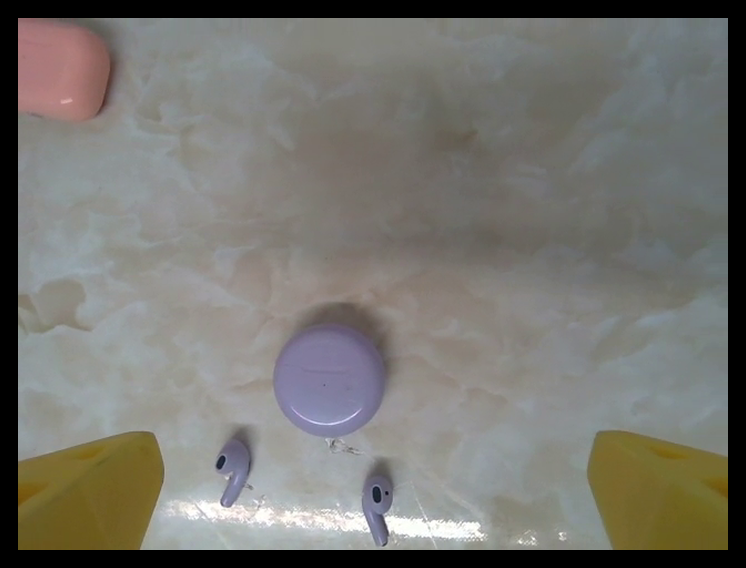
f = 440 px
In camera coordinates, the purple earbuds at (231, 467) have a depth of 19 cm.
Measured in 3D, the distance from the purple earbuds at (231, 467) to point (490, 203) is 17 cm.
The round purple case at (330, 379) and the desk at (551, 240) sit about 12 cm from each other.
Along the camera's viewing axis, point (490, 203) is 20 cm out.
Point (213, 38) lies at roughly 21 cm from the camera.
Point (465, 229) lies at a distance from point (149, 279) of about 15 cm.
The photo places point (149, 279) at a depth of 21 cm.
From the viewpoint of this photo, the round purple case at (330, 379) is 18 cm away.
